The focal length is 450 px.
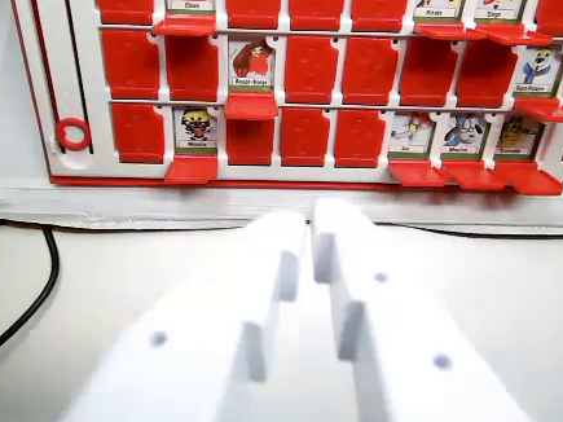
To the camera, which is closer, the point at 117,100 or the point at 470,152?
the point at 117,100

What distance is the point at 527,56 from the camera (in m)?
0.248

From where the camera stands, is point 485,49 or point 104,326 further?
point 104,326

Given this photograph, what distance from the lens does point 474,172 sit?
0.874ft

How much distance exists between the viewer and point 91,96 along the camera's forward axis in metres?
0.235

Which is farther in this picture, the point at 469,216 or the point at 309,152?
the point at 469,216

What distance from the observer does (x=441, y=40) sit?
233 mm

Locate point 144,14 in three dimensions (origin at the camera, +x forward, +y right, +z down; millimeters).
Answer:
(215, -69, -99)

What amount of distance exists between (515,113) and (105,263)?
0.858ft

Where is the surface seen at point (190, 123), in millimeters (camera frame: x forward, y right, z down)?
(257, -53, -51)

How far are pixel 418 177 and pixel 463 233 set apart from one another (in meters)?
0.065

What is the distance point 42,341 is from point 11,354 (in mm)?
18

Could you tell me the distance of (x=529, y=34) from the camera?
0.227 meters

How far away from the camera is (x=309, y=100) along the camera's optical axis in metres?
0.246

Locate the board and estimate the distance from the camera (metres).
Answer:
[334, 57], 0.234 metres

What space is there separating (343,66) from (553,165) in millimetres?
145

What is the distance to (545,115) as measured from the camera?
0.242m

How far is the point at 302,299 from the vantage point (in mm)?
288
